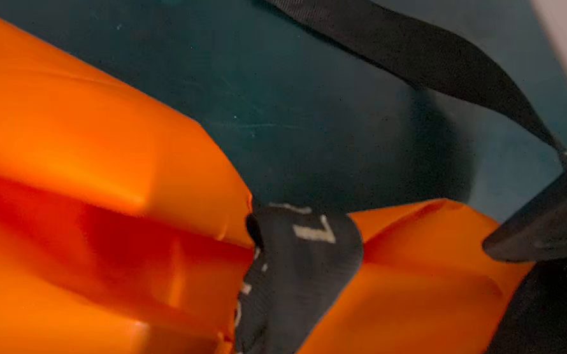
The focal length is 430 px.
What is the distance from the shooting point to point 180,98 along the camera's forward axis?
16.7 cm

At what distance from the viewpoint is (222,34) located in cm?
17.5

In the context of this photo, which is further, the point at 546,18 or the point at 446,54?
the point at 446,54

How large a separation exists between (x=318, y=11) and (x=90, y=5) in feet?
0.312

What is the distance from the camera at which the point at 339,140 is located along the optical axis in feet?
0.599

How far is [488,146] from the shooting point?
0.201 meters

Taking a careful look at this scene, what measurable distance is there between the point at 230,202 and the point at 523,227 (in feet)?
0.246

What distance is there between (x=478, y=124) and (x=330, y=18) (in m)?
0.080

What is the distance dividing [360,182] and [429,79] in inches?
2.18

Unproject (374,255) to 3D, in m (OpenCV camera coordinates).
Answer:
(0.029, 0.023, 0.144)

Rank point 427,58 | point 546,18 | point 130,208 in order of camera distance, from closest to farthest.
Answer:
point 546,18 < point 130,208 < point 427,58

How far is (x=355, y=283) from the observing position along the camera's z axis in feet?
0.453

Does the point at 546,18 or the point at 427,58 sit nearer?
the point at 546,18

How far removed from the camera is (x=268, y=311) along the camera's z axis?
0.093 m

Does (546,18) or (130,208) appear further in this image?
(130,208)

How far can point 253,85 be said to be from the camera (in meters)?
0.176

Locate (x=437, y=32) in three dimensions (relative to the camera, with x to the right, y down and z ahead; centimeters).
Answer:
(6.9, -6.2, 19.9)

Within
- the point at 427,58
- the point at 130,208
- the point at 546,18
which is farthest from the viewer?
the point at 427,58

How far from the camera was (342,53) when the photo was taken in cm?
18.7

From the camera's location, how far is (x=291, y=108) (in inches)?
7.03

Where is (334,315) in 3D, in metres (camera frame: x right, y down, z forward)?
(0.015, 0.039, 0.135)

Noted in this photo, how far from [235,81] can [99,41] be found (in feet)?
0.182

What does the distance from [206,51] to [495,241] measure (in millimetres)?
121
